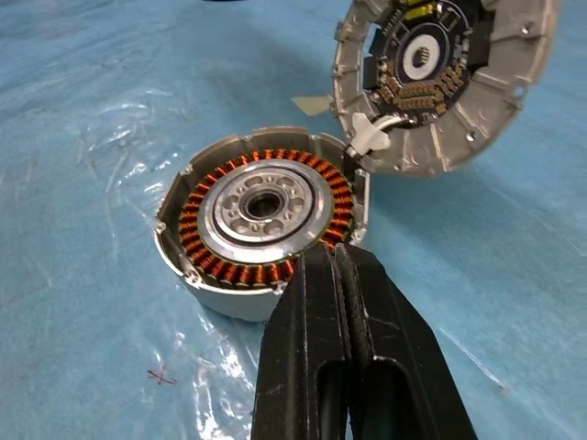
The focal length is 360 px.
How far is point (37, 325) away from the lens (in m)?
0.174

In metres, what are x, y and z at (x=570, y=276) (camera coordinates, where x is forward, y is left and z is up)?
(0.155, -0.122, -0.023)

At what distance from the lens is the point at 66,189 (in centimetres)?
23.1

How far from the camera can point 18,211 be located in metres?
0.225

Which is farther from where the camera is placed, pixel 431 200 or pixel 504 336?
pixel 431 200

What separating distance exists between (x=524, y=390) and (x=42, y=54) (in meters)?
0.474

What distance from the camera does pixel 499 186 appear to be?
188 millimetres

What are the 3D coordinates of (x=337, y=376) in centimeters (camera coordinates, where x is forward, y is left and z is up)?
(6.0, -0.8, -2.6)

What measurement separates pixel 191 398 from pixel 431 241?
0.421 ft

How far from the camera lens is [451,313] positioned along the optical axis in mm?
152

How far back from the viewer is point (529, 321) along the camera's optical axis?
146mm

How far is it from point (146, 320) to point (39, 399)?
0.052 meters

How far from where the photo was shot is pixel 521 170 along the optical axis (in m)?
0.193

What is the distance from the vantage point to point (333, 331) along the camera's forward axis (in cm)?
6.4

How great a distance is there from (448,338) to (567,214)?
91 mm

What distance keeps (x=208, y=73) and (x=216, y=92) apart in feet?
0.101

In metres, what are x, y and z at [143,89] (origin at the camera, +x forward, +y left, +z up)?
(0.294, 0.122, 0.110)

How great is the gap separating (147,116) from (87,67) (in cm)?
12.5

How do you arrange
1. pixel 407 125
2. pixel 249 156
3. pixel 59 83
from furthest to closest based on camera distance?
pixel 59 83 → pixel 249 156 → pixel 407 125

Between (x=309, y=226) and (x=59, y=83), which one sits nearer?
(x=309, y=226)

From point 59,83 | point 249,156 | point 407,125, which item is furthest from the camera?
point 59,83

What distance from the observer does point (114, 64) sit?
32.8 centimetres
